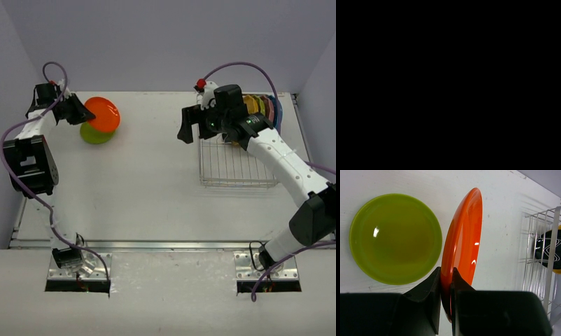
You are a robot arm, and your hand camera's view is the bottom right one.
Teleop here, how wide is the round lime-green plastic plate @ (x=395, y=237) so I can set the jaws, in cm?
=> 14.9 centimetres wide.
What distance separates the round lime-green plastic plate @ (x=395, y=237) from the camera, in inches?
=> The round lime-green plastic plate @ (x=395, y=237) sits about 8.8 inches away.
